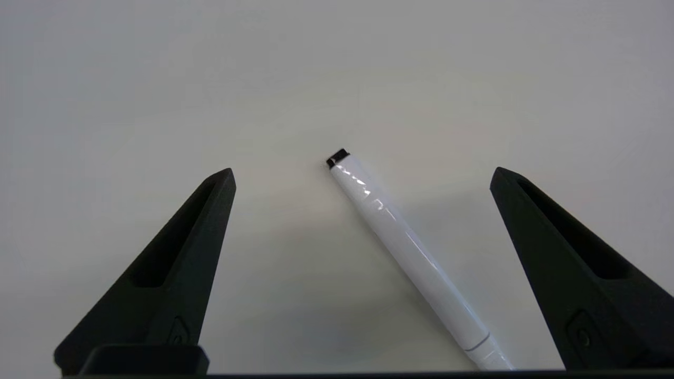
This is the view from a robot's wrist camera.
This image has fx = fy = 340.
what is distance between pixel x=340, y=126 and the black marker at x=410, y=258
(Unit: millimeters) 79mm
How far into the scene is the black marker at x=410, y=258, counting from the camera (millimeters)? 169mm
What is the distance between the camera and pixel x=340, y=126 (millimeters)? 184mm
